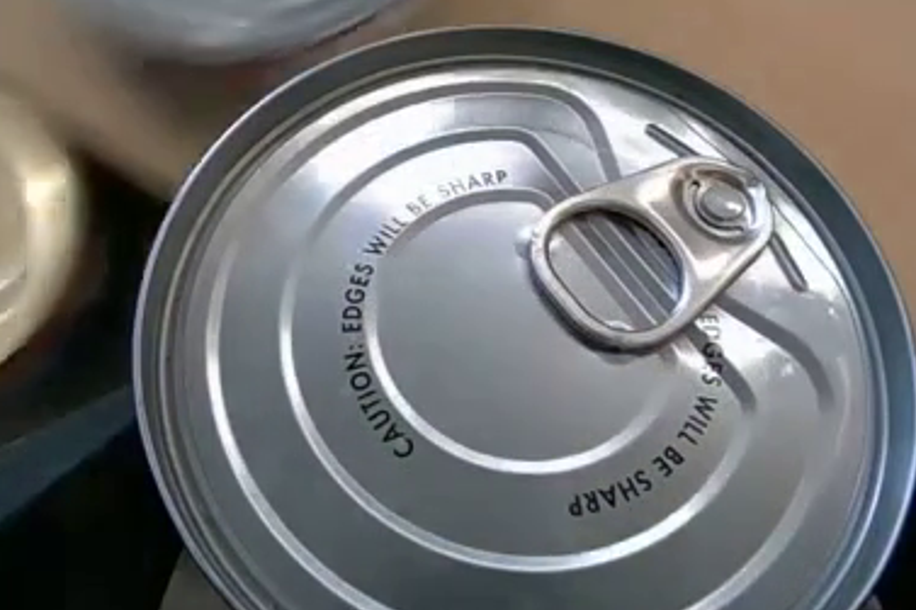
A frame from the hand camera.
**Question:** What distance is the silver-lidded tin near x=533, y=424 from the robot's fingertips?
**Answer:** 0.024 m

